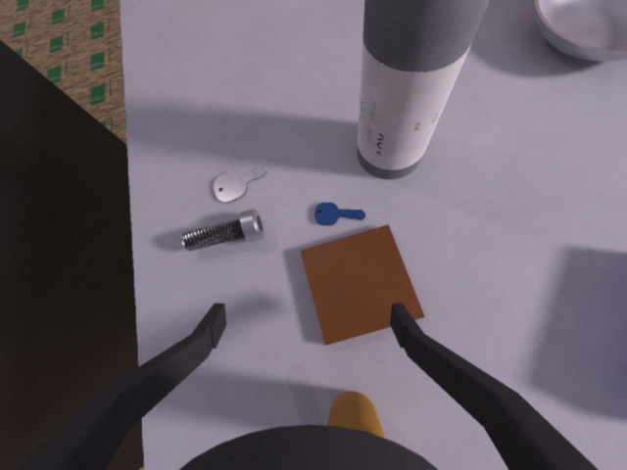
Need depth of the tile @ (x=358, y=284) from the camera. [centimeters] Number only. 19.4
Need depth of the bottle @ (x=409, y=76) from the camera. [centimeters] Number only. 13.5
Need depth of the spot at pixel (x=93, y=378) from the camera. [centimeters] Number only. 53.0
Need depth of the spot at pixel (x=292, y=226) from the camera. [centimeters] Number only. 22.4
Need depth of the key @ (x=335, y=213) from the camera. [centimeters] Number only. 21.9
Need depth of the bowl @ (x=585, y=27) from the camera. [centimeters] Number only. 24.7
